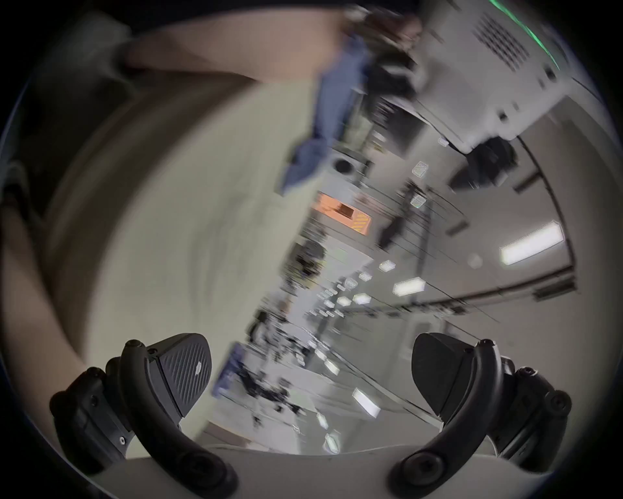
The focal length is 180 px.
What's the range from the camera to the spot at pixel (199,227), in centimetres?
19.6
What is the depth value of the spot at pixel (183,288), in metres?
0.227
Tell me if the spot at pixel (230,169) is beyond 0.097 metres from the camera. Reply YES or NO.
YES
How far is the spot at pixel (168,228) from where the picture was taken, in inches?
5.8
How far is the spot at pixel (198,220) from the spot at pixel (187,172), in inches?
2.6
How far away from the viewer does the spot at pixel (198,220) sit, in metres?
0.188
